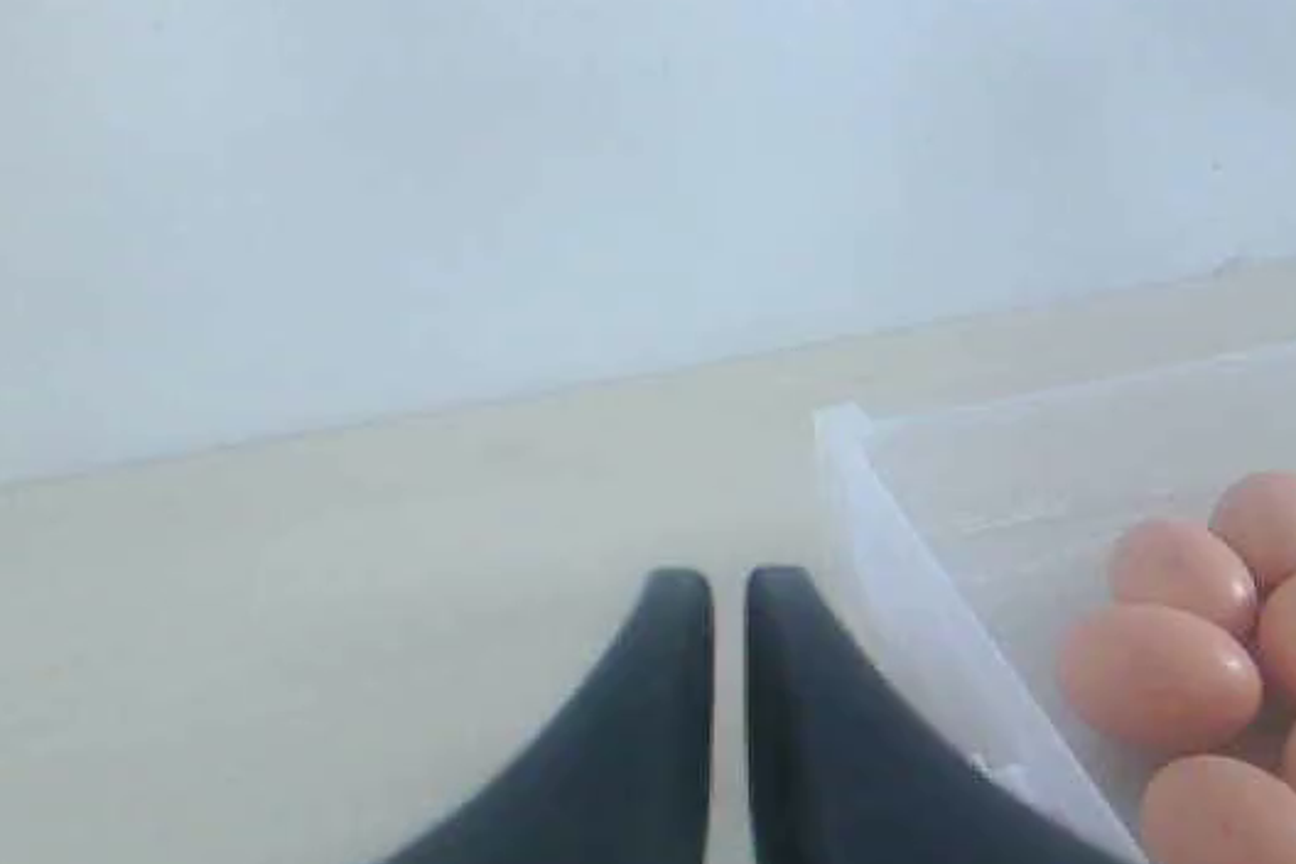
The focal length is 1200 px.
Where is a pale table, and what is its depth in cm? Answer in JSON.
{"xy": [322, 651], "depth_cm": 44.9}
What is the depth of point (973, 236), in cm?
63.5
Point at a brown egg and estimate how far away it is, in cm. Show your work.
Location: (1162, 678)
Edges: (1072, 628), (1243, 730)
Apparent span = sqrt((1243 - 1072)^2 + (730 - 628)^2) = 199 px
Real span: about 5.5 cm
Distance from the camera = focal length * real span / apparent span = 1200 * 5.5 / 199 = 33.2 cm
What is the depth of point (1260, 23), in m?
0.61
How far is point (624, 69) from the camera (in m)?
0.56
